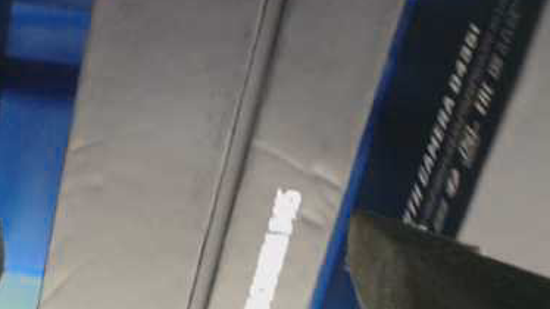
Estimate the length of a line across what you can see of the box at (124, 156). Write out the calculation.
True span ≈ 3.0 cm
Opposite edges: (69, 146), (224, 175)
Span in pixels = √((224 − 69)² + (175 − 146)²) = 158 px
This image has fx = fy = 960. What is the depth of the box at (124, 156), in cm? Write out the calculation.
Distance from the camera = focal length × true span ÷ span in pixels = 960 × 3.0 ÷ 158 = 18.2 cm
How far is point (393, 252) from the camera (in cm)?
13.1
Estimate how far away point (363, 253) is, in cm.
14.7
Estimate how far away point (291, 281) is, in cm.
19.2
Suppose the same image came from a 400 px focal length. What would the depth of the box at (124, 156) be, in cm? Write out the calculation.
Distance from the camera = focal length × true span ÷ span in pixels = 400 × 3.0 ÷ 158 = 7.6 cm
